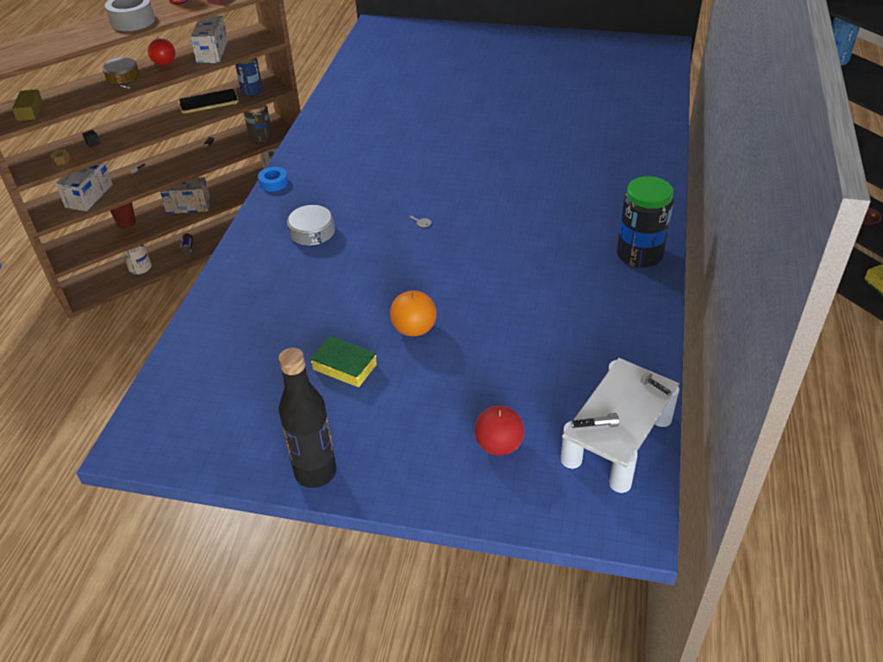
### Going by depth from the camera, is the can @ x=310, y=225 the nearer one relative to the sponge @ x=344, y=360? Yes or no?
no

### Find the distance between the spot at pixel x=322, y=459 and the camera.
1.19 meters

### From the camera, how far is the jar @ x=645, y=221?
1.46 meters

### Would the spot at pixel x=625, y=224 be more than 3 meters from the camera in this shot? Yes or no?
no

